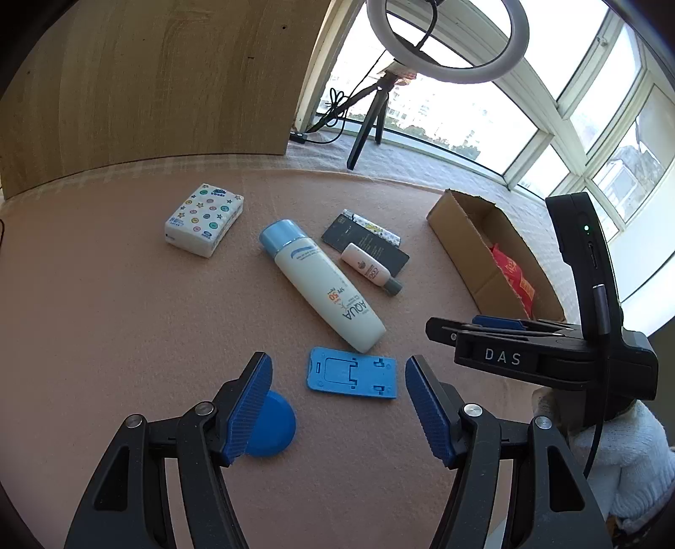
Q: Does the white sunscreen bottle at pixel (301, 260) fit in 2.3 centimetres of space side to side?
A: no
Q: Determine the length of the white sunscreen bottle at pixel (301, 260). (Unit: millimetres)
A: about 143 millimetres
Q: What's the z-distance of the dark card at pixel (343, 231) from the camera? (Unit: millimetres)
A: about 295 millimetres
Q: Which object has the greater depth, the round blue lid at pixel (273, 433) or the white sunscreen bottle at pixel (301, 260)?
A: the white sunscreen bottle
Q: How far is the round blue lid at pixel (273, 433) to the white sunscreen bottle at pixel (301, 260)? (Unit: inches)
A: about 5.6 inches
